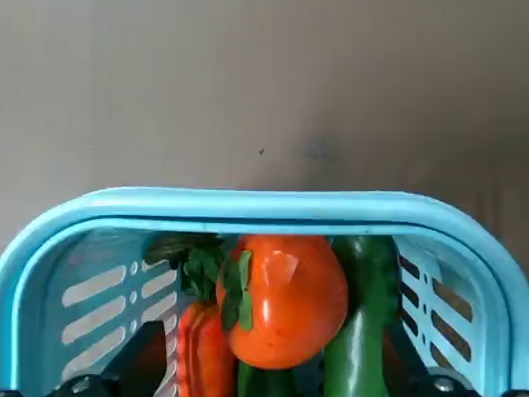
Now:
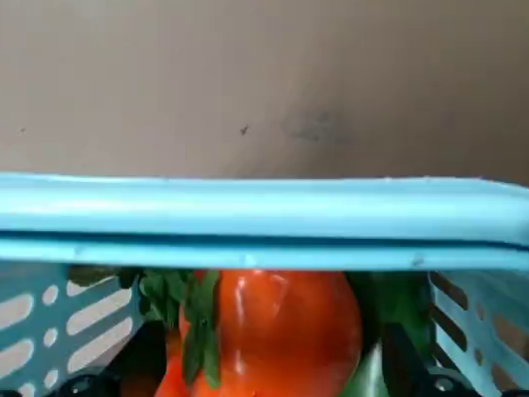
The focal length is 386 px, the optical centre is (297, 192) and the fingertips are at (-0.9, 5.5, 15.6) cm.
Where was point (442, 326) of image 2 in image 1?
[406, 295]
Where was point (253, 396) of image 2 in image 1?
[275, 332]
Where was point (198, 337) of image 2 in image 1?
[233, 298]
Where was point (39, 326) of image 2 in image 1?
[127, 289]
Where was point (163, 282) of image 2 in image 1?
[201, 265]
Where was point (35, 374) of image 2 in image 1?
[125, 321]
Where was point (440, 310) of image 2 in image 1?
[405, 284]
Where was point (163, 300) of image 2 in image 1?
[201, 279]
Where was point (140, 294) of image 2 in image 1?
[183, 274]
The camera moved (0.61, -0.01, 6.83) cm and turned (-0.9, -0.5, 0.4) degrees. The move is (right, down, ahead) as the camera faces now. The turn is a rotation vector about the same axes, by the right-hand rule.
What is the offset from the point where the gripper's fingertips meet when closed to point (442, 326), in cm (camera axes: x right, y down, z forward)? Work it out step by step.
In image 1: (406, 295)
Lens distortion: small
Corrected for the turn = (406, 295) rotated by (0.9, 0.5, -0.4) degrees = (410, 288)
Shift in y = 288 - 326 = -38 px
Pixels from centre = 288 - 192 = 96 px
Depth = (focal length * move down - pixels from centre * move ahead) / shift = (386 * (-0.01) - 96 * 6.83) / (-38) = (-3.86 - 655.68) / (-38) = -659.54 / (-38) = 17.4 cm
Right of the camera = (x - centre x) * depth / focal length = (442 - 297) * 17.4 / 386 = 6.5 cm
Down from the camera = (y - centre y) * depth / focal length = (326 - 192) * 17.4 / 386 = 6.0 cm
Offset = (right, down, depth) - fingertips = (6.5, 6.0, 17.4) - (-0.9, 5.5, 15.6) = (7.4, 0.5, 1.8) cm
Between the fingers? no
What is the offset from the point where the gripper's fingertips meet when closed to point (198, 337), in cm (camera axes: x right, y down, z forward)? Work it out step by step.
In image 1: (233, 298)
Lens distortion: small
Corrected for the turn = (233, 298) rotated by (0.9, 0.5, -0.4) degrees = (237, 292)
Shift in y = 292 - 337 = -45 px
Pixels from centre = 292 - 192 = 100 px
Depth = (focal length * move down - pixels from centre * move ahead) / shift = (386 * (-0.01) - 100 * 6.83) / (-45) = (-3.86 - 683) / (-45) = -686.86 / (-45) = 15.3 cm
Right of the camera = (x - centre x) * depth / focal length = (198 - 297) * 15.3 / 386 = -3.9 cm
Down from the camera = (y - centre y) * depth / focal length = (337 - 192) * 15.3 / 386 = 5.7 cm
Offset = (right, down, depth) - fingertips = (-3.9, 5.7, 15.3) - (-0.9, 5.5, 15.6) = (-3.0, 0.2, -0.3) cm
Between the fingers? maybe
